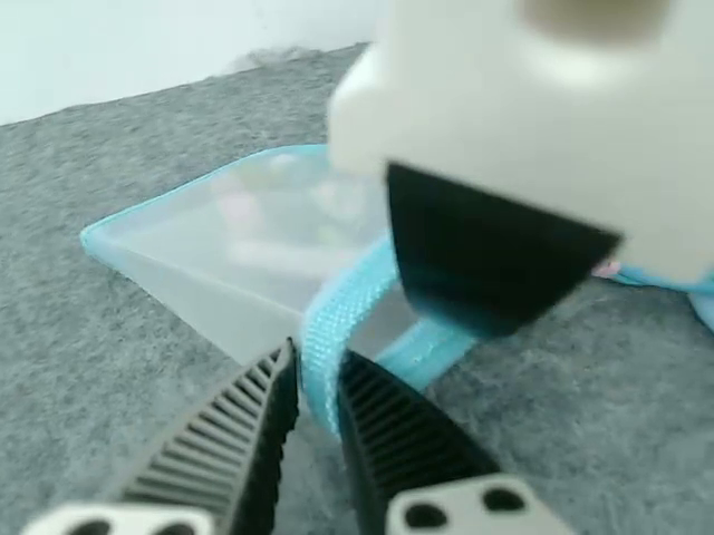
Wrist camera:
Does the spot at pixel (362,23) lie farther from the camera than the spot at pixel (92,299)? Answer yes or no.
Yes.
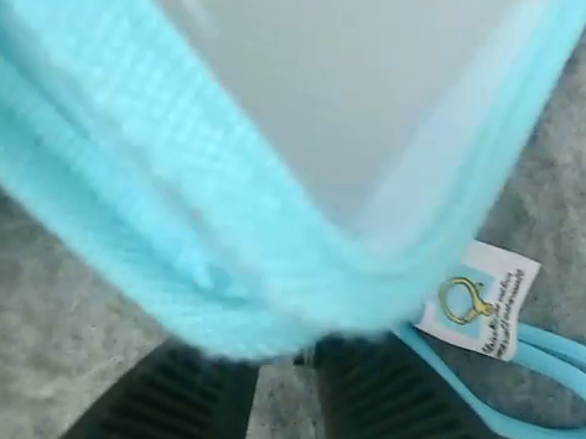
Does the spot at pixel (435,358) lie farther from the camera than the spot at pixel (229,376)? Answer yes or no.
Yes.
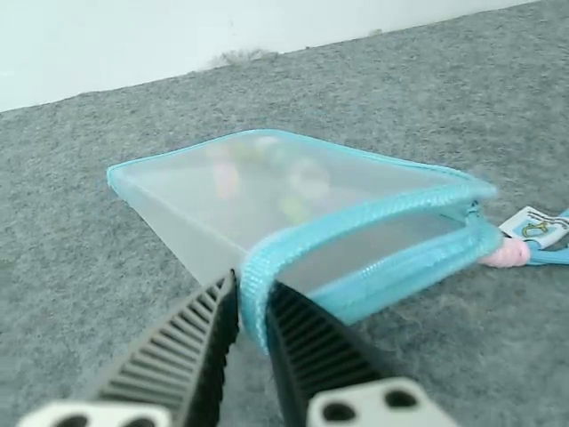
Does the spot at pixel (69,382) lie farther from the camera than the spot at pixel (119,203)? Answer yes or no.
No.
